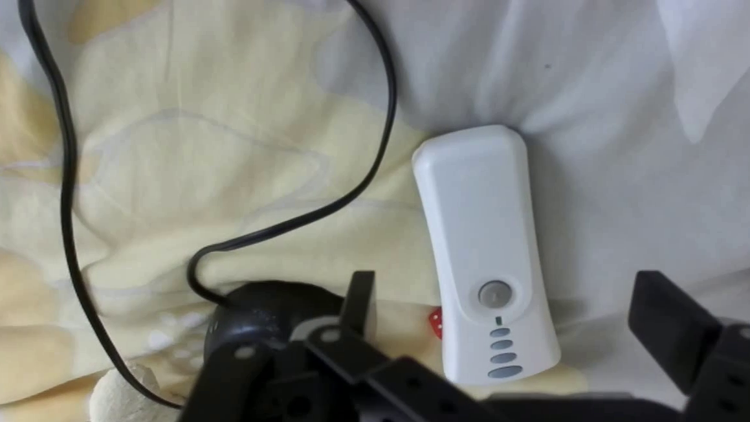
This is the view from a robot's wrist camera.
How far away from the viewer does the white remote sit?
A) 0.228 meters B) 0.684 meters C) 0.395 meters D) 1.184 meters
A) 0.228 meters

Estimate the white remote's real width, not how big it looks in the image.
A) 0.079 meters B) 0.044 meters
B) 0.044 meters

